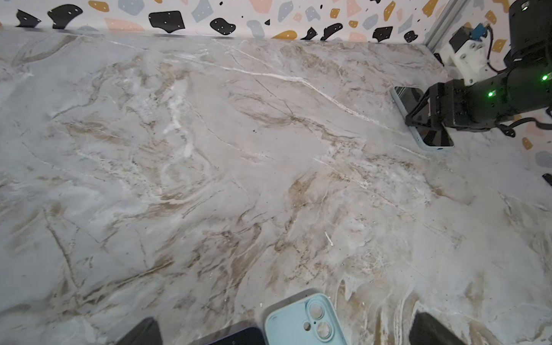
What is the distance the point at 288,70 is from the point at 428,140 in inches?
10.96

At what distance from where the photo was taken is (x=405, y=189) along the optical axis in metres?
0.39

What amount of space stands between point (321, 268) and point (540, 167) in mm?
587

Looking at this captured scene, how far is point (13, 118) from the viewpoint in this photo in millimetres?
319

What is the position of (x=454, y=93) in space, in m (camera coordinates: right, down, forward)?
(0.269, -0.110, 0.381)

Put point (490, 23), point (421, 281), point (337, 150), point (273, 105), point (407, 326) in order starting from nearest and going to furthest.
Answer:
point (407, 326), point (421, 281), point (337, 150), point (273, 105), point (490, 23)

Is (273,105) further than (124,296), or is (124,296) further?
(273,105)

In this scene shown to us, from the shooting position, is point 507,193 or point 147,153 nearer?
point 147,153

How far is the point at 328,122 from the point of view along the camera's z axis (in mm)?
433

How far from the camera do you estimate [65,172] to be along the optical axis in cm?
29.5

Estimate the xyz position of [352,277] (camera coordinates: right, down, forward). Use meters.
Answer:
(0.091, 0.116, 0.294)

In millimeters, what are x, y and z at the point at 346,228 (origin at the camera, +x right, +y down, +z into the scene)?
(93, 70, 328)

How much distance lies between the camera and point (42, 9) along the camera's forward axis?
0.42m

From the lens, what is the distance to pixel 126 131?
0.34 meters

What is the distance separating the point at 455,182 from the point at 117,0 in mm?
623

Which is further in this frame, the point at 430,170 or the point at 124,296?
the point at 430,170

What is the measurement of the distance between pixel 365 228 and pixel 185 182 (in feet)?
0.78

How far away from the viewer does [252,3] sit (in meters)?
0.51

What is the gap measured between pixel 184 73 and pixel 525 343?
0.58 metres

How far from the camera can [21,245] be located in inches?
9.74

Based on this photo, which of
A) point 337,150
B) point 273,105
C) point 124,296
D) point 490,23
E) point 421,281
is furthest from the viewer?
point 490,23

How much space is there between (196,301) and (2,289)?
0.16m

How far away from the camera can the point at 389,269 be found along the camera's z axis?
30.9 cm
